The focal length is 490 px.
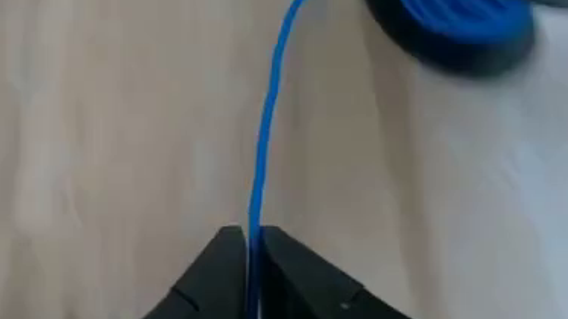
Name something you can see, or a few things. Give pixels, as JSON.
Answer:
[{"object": "blue cord", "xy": [269, 96]}]

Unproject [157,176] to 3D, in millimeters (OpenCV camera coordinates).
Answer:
(-30, 4, 111)

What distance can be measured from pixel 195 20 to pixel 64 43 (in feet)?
0.121

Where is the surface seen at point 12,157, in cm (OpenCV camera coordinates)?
(-6.0, -0.1, 10.0)

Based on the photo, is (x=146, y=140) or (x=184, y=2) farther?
(x=184, y=2)

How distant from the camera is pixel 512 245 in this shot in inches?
5.57

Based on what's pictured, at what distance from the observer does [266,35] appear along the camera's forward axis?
142 millimetres

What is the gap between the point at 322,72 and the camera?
14.3cm

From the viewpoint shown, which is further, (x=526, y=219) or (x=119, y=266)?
(x=526, y=219)

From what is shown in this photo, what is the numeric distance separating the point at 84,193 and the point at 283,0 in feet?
0.280

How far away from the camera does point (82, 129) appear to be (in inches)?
4.29

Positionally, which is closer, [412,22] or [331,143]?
[331,143]

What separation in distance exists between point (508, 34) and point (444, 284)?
0.096 m

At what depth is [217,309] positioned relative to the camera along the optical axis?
66mm

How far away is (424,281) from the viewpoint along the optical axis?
12.6cm

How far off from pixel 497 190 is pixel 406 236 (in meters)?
0.035

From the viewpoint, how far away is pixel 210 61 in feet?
0.429

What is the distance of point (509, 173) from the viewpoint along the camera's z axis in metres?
0.153
